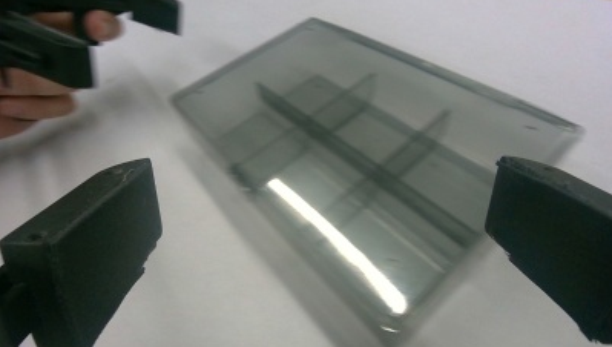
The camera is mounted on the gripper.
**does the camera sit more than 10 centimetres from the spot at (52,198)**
yes

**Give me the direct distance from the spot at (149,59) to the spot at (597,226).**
roughly 37.4 centimetres

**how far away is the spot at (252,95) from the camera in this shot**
roughly 24.5 centimetres

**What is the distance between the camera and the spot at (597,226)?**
roughly 6.3 centimetres

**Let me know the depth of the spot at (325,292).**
roughly 16.5 centimetres

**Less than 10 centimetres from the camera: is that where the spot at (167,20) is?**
no

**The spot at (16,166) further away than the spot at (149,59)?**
no

